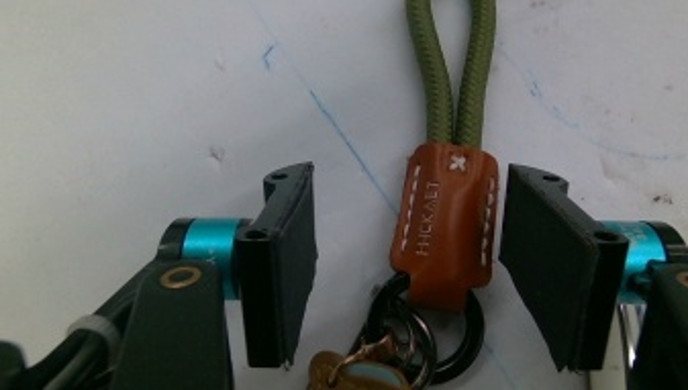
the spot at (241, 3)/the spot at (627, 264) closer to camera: the spot at (627, 264)
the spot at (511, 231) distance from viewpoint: 100 mm
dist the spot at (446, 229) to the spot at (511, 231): 15 mm
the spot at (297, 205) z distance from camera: 82 mm
